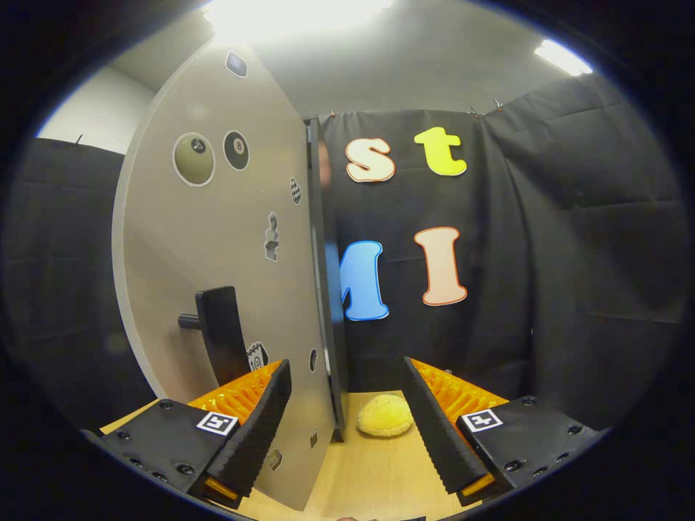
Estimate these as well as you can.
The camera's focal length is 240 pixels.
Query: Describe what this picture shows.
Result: A two-fingered gripper faces an open door covered in stickers, with a fuzzy yellow object on a wooden surface and colourful letters on a black cloth behind.
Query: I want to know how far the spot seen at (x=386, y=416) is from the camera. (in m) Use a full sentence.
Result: From the lens, the spot seen at (x=386, y=416) is about 0.507 m away.
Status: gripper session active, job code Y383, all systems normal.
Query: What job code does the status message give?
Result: Y383
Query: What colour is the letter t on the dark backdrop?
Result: The letter t is yellow.
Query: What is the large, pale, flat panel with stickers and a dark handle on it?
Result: An open door
